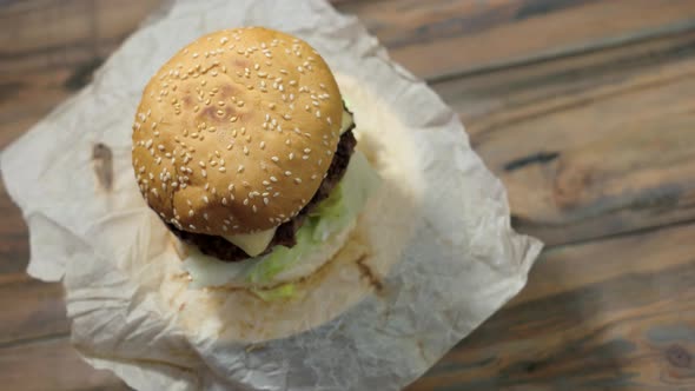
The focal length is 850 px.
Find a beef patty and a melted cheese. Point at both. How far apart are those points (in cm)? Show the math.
Beef patty: at (288, 226), depth ≈ 46.4 cm
Melted cheese: at (252, 242), depth ≈ 45.0 cm
Gap across the image ≈ 1.9 cm
Depth gap = 46.4 - 45.0 = 1.4 cm
Total distance = √(gap across the image² + depth gap²) = √(1.9² + 1.4²) = 2.4 cm
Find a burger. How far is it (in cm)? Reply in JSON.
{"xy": [250, 159], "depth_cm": 41.8}
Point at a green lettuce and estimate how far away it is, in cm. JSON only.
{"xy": [320, 223], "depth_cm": 48.9}
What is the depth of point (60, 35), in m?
0.61
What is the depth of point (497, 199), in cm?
50.8
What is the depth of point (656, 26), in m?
0.58
